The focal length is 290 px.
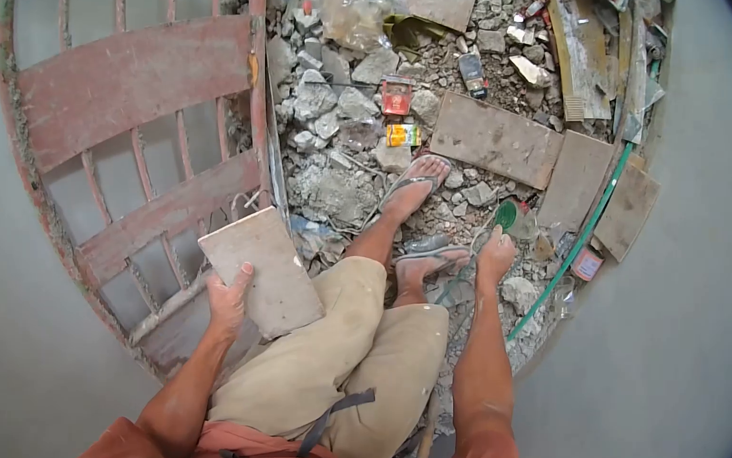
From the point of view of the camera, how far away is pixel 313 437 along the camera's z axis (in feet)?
1.16

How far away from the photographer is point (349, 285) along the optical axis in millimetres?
545

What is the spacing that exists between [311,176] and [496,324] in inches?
27.73

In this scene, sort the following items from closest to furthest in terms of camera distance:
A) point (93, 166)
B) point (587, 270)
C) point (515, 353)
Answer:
point (93, 166) → point (587, 270) → point (515, 353)

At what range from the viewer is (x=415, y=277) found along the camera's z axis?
861 millimetres

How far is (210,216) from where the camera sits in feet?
2.33

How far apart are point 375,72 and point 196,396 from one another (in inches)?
31.13

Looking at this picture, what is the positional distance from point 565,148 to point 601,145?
4.84 inches

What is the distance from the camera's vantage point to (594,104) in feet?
1.86

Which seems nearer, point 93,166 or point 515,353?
point 93,166

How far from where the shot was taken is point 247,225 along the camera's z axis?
1.235 ft

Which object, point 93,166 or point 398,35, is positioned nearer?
point 93,166

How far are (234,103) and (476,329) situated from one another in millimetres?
854

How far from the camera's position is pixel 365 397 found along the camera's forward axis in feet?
1.45

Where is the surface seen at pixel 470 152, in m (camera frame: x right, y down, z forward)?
(0.290, -0.210, 0.758)

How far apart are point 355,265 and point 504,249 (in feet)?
0.98

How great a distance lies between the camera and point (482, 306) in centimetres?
48.8

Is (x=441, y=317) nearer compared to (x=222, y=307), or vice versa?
(x=222, y=307)

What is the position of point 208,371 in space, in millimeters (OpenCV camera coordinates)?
(-229, 211, 351)

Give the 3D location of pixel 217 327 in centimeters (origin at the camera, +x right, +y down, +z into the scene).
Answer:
(-22.1, 14.8, 38.2)

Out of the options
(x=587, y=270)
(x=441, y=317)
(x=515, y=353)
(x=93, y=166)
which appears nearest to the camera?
(x=93, y=166)

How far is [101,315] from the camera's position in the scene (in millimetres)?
447

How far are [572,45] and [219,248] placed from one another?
0.92 metres
